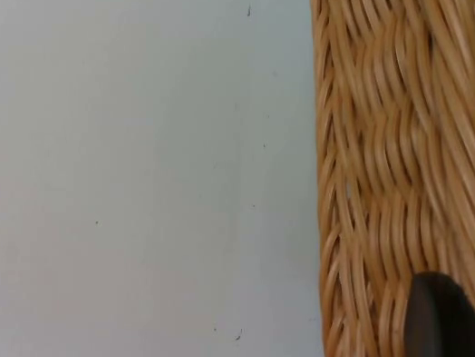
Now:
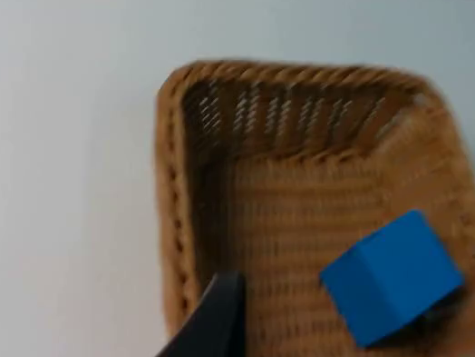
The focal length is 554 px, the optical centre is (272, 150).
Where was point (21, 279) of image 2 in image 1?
out of view
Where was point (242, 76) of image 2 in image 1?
out of view
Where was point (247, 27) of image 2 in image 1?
out of view
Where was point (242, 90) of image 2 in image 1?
out of view
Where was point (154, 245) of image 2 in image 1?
out of view
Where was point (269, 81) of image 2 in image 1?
out of view
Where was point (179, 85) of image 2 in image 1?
out of view
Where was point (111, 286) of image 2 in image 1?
out of view
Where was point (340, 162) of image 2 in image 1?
out of view
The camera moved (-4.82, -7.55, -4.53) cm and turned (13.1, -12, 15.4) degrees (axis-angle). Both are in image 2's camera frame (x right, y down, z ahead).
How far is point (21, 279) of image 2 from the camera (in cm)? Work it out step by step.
In image 1: out of view, so can't triangulate
Estimated depth ≈ 30.5 cm
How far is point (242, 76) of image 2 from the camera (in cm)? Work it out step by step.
In image 1: out of view, so can't triangulate
Estimated depth ≈ 33.3 cm
